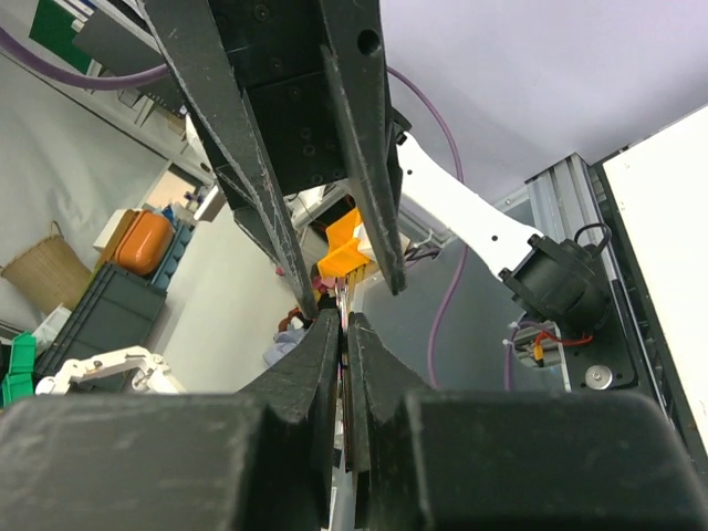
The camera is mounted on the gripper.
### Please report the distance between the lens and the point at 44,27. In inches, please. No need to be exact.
91

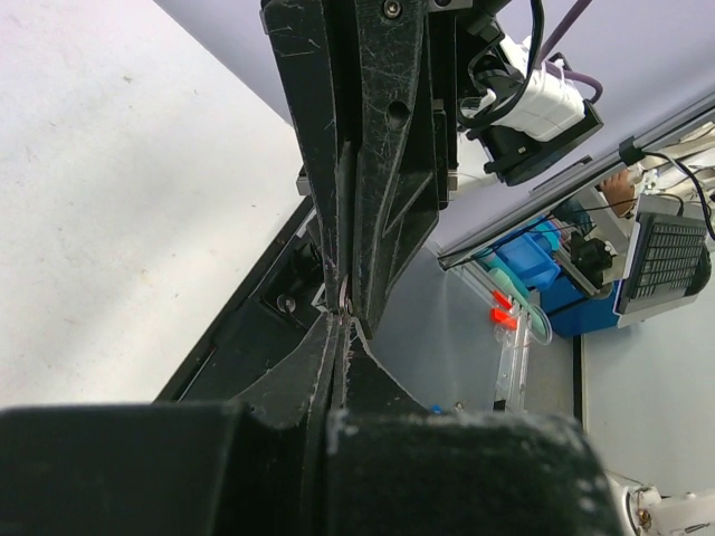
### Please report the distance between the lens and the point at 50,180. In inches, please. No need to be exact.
20

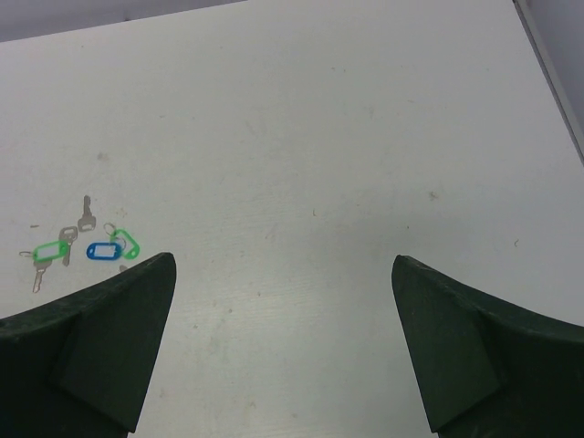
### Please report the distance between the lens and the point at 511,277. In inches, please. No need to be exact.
15

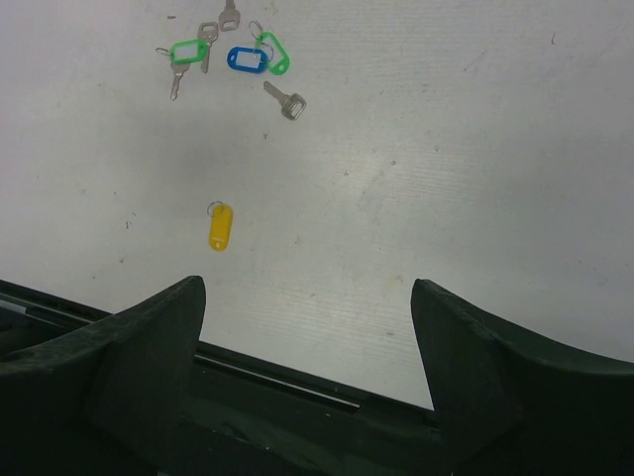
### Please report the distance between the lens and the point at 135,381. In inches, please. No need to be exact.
4

